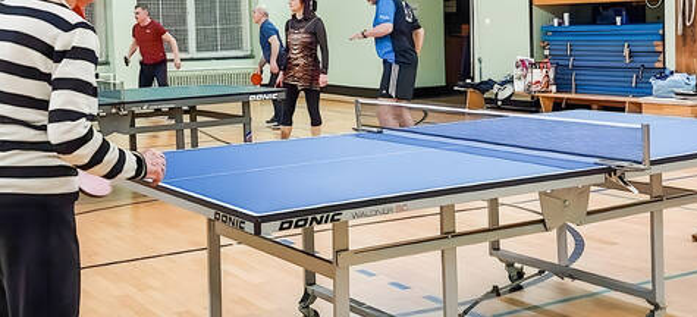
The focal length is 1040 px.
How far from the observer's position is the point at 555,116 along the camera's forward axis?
4.48 m

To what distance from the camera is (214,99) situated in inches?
286

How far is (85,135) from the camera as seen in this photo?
210 cm

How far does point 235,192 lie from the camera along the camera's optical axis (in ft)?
9.39

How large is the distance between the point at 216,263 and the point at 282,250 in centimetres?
72

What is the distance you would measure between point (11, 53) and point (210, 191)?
89 centimetres

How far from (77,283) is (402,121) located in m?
4.24

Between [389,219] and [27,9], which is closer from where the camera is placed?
[27,9]

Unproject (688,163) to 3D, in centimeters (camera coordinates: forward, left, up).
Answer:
(329, -109, -2)

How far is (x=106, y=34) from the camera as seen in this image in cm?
1555

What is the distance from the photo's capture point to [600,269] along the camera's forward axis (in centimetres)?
468

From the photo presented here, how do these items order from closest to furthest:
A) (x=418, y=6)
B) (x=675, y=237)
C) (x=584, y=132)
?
(x=584, y=132) < (x=675, y=237) < (x=418, y=6)

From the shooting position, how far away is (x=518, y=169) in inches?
124

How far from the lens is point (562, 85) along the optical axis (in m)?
11.7

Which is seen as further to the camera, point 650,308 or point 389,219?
point 389,219

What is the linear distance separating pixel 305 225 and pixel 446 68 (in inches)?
520

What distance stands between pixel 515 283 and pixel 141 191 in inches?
72.4

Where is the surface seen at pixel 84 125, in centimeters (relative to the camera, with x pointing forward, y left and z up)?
(210, 52, 7)

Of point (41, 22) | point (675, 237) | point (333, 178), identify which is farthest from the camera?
point (675, 237)

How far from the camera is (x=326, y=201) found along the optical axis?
267 centimetres

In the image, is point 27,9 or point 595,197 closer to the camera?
point 27,9

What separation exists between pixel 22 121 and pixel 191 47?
14307mm

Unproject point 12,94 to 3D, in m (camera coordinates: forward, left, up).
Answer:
(2.12, 0.67, 0.13)
